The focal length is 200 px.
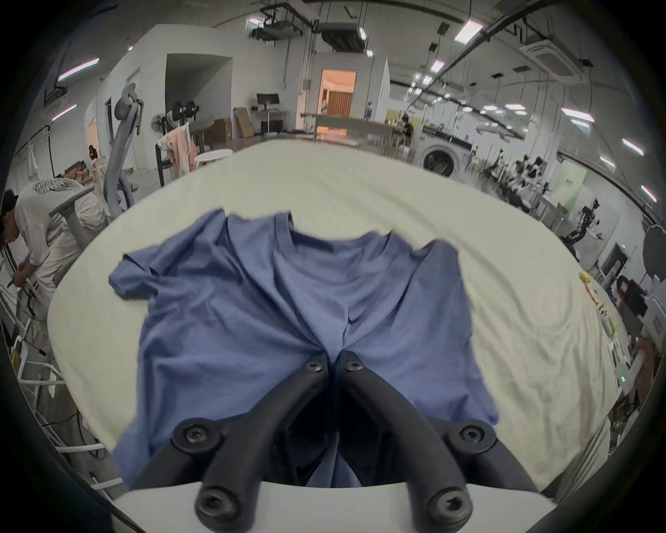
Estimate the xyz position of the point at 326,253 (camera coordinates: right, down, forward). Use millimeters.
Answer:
(-9, -17, 248)

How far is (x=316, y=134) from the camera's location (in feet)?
5.88

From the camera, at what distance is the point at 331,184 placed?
17.49 inches

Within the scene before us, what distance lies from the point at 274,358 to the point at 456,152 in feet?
7.62

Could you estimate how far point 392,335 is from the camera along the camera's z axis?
6.97 inches

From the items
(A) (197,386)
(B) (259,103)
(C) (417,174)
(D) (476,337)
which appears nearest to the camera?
(A) (197,386)

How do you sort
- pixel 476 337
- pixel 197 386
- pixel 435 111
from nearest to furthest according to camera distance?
pixel 197 386 → pixel 476 337 → pixel 435 111

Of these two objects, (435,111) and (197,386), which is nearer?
(197,386)

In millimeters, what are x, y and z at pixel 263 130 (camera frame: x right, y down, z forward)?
(-2055, -3994, 4632)

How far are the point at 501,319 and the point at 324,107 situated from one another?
7.75m

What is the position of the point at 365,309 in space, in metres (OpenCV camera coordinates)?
(0.033, 0.044, 0.198)

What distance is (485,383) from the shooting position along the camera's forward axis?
0.513 ft

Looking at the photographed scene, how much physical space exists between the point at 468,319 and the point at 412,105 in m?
8.17

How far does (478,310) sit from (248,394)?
0.30m

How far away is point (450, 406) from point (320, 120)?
2157 mm

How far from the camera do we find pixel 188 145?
115.8 centimetres

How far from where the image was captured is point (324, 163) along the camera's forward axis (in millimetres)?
579

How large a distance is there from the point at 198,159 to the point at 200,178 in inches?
42.36

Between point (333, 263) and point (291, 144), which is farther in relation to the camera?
point (291, 144)

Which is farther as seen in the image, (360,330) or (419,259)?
(419,259)

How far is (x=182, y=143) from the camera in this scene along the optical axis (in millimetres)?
1096

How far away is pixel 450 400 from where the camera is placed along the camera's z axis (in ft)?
0.38

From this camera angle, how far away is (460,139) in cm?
147.0
